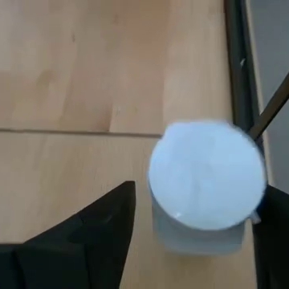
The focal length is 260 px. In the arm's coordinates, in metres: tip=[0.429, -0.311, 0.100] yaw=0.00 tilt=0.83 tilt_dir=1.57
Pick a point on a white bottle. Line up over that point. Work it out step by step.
White bottle: pixel (206, 185)
Going straight down, the gripper lands at: (191, 191)
Offset right in the image ≈ 0.001 m
Offset up in the image ≈ -0.007 m, after correcting for the viewing angle (in raw pixels, the point is above the landing spot)
Image right, in the arm's axes = (cos(yaw), sin(yaw)) = (cos(0.00), sin(0.00)) = (1.000, 0.000)
Image up, in the arm's axes = (-sin(yaw), cos(yaw)) = (0.000, 1.000)
Move = offset right * image right + offset up * image up = 0.001 * (1.000, 0.000) + (-0.007) * (0.000, 1.000) = (0.001, -0.007) m
Goal = tip + move = (0.429, -0.311) + (0.001, -0.007) = (0.430, -0.318) m
Distance to move = sqrt(0.001^2 + (-0.007)^2) = 0.007 m
Lined up before moving (within 0.02 m)? 0.007 < 0.02, so yes
